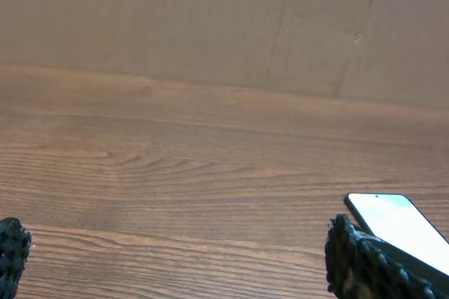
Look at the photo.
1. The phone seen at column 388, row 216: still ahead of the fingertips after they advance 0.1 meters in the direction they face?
yes
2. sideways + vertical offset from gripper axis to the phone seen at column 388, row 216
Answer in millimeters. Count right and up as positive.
225, -168
